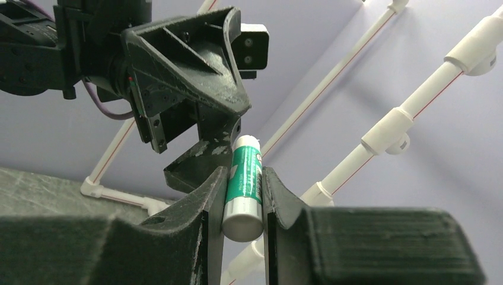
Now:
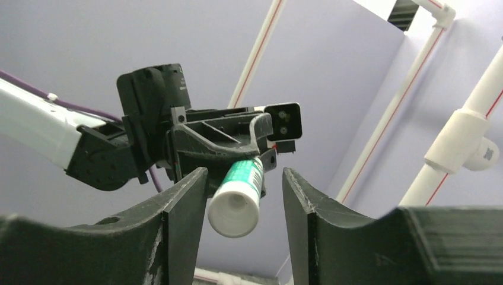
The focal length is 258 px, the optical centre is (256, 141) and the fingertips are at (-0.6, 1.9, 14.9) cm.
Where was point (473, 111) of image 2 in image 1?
[406, 112]
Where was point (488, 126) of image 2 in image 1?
[411, 125]
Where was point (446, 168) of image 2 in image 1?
[374, 151]
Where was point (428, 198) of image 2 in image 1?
[356, 170]
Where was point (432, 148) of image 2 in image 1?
[370, 133]
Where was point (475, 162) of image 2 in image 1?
[393, 149]
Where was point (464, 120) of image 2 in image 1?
[398, 118]
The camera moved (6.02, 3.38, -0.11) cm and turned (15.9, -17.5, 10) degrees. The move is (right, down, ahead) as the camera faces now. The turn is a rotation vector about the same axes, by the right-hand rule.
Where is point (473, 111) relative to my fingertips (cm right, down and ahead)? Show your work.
Match in image 1: (406, 112)
Lens distortion: small
Without the rotation = (406, 112) rotated by (-15.9, 17.5, -10) degrees = (533, 145)
Disparity in x = 533 − 473 = 60 px
Pixels from centre = 533 − 256 = 277 px
Depth = (focal length × move right − pixels from centre × move ahead) / disparity = (258 × 6.02 − 277 × (-0.11)) / 60 = (1553.16 − (-30.47)) / 60 = 1583.63 / 60 = 26.4 cm
Right of the camera ≈ 22.6 cm
Down from the camera ≈ -3.1 cm
From the fingertips = (right, down, depth) − fingertips = (22.6, -3.1, 26.4) − (-0.6, 1.9, 14.9) = (23.2, -5.0, 11.5) cm
Between the fingers? no
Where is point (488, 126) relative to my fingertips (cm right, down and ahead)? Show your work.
Match in image 1: (411, 125)
Lens distortion: small
Without the rotation = (411, 125) rotated by (-15.9, 17.5, -10) degrees = (549, 160)
Disparity in x = 549 − 488 = 61 px
Pixels from centre = 549 − 256 = 293 px
Depth = (focal length × move right − pixels from centre × move ahead) / disparity = (258 × 6.02 − 293 × (-0.11)) / 61 = (1553.16 − (-32.23)) / 61 = 1585.39 / 61 = 26.0 cm
Right of the camera ≈ 23.7 cm
Down from the camera ≈ -1.5 cm
From the fingertips = (right, down, depth) − fingertips = (23.7, -1.5, 26.0) − (-0.6, 1.9, 14.9) = (24.3, -3.4, 11.1) cm
Between the fingers? no
